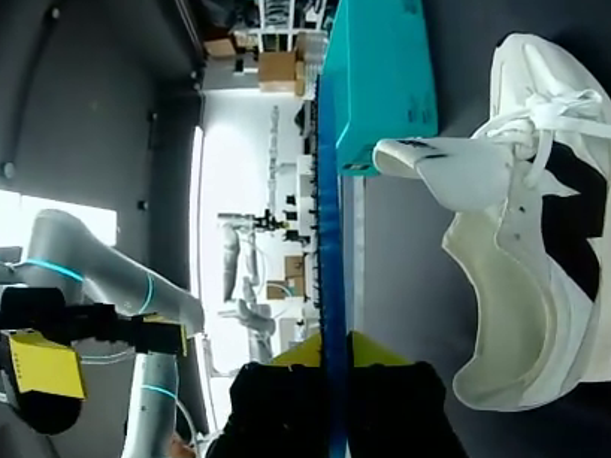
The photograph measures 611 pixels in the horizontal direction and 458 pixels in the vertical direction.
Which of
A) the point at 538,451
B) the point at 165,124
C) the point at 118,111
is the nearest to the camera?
the point at 538,451

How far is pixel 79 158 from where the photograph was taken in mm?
2831

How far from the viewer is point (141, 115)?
4098 mm

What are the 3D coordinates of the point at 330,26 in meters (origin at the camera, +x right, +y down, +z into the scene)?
(0.257, -2.533, 3.326)

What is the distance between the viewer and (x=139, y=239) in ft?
14.361

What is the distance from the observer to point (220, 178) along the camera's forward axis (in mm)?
4640

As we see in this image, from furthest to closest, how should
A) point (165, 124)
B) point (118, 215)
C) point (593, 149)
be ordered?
point (165, 124), point (118, 215), point (593, 149)

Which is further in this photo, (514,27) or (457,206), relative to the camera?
(514,27)

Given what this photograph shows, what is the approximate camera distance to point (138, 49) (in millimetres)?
3500

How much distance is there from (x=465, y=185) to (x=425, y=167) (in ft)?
0.079

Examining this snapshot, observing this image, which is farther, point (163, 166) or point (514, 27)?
point (163, 166)

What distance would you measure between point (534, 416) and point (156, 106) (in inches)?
217.63

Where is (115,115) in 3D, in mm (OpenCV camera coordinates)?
(-2556, -1452, 3420)

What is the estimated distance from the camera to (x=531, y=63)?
0.518 feet

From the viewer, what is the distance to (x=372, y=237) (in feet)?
2.630

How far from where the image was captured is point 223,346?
211.6cm

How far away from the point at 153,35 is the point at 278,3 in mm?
1837

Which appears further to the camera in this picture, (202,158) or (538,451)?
(202,158)

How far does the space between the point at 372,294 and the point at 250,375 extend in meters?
0.764

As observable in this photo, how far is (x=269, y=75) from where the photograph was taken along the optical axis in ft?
8.418

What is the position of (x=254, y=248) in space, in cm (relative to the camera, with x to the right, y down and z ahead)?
(-42.9, 16.4, 262.6)

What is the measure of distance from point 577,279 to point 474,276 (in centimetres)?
7.5

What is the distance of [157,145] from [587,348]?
211.46 inches
